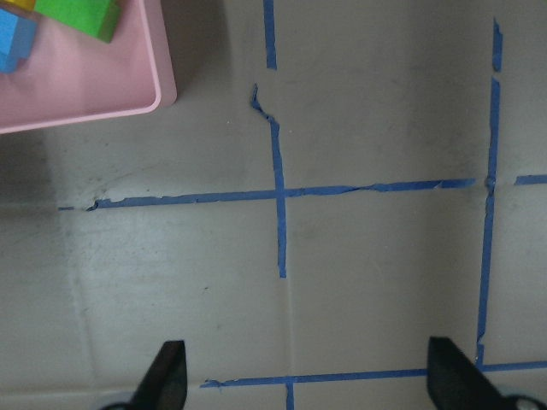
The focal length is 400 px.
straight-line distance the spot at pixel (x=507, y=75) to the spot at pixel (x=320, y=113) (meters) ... 0.204
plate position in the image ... Not in the image.
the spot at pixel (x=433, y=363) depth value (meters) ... 0.140
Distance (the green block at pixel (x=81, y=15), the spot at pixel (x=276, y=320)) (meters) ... 0.385
